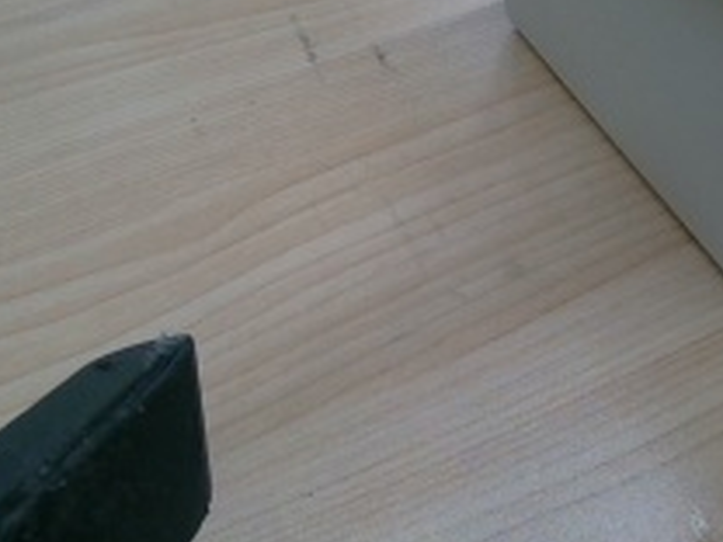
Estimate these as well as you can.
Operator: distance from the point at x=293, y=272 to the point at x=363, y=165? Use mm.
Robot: about 42 millimeters
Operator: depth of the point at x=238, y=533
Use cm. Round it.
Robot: about 16 centimeters
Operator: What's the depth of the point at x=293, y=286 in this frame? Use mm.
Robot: about 202 millimeters
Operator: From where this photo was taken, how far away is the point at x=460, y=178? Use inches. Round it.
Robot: about 8 inches
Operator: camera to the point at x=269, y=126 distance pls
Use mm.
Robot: about 244 millimeters
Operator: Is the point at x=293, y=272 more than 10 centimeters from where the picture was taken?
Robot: yes
